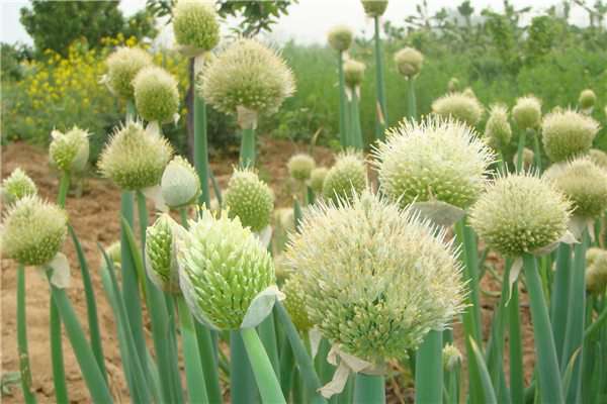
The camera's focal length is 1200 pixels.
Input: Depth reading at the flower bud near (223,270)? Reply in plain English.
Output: Looking through the camera, the flower bud near (223,270) is about 16.2 inches away.
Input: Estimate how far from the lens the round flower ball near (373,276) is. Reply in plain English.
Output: The camera depth at the round flower ball near (373,276) is 15.9 inches.
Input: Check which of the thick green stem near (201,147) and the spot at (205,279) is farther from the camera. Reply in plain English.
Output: Seen from the camera, of the thick green stem near (201,147) and the spot at (205,279) the further one is the thick green stem near (201,147).
